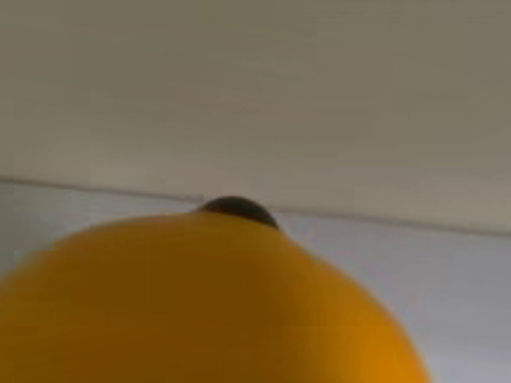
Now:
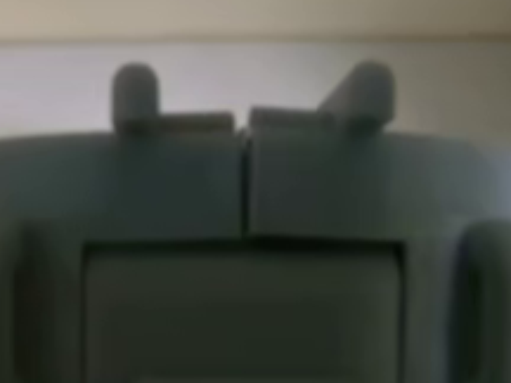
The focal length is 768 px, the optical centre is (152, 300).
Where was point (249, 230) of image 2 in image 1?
moved
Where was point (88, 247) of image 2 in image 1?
moved
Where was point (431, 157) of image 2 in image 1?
moved
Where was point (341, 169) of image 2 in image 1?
moved
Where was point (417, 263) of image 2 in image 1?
moved
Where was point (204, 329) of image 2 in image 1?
moved
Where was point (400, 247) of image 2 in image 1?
moved
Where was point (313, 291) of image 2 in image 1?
out of view
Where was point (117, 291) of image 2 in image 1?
moved
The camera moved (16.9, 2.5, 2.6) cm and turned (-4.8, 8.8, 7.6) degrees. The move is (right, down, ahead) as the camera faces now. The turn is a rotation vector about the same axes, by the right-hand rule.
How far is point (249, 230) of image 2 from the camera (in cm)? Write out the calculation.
In image 1: it moved, so can't triangulate
Depth ≈ 5.9 cm
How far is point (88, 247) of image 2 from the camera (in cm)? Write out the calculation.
In image 1: it moved, so can't triangulate
Depth ≈ 6.0 cm
